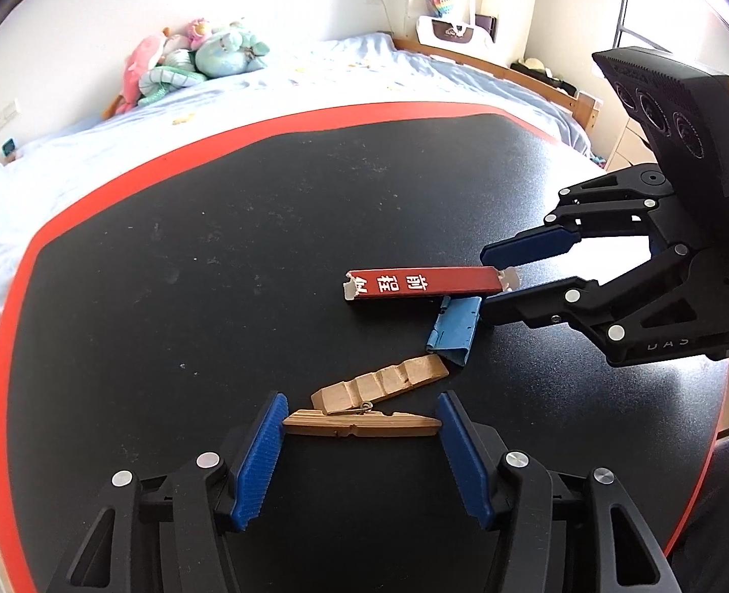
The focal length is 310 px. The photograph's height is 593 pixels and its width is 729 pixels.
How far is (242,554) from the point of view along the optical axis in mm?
80

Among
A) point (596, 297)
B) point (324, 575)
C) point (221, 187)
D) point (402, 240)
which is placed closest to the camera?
point (324, 575)

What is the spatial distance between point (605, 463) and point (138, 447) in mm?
223

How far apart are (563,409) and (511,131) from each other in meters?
0.380

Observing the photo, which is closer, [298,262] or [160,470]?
[160,470]

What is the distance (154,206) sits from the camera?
0.210 meters

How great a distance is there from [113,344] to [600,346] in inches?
9.30

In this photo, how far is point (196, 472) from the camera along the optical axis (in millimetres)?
64

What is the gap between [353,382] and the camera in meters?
0.124

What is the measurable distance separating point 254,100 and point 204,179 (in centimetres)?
50.8

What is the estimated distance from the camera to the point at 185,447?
0.344 feet

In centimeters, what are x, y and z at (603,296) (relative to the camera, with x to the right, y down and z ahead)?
(9.6, -0.2, 9.8)

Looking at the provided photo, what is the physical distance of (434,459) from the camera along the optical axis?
4.32 inches

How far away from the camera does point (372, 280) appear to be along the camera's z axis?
14.6 cm

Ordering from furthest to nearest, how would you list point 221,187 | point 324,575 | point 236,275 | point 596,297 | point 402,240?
point 221,187
point 402,240
point 236,275
point 596,297
point 324,575

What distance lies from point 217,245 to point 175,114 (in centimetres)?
71.6

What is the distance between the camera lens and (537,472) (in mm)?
64

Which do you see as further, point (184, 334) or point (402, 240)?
point (402, 240)

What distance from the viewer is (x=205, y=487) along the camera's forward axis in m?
0.059

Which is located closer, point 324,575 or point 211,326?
point 324,575

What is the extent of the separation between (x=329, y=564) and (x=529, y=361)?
0.425ft

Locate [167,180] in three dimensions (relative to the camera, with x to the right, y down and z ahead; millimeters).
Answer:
(-184, -113, 237)

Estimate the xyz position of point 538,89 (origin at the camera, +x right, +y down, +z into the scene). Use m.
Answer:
(0.544, -0.668, 0.711)
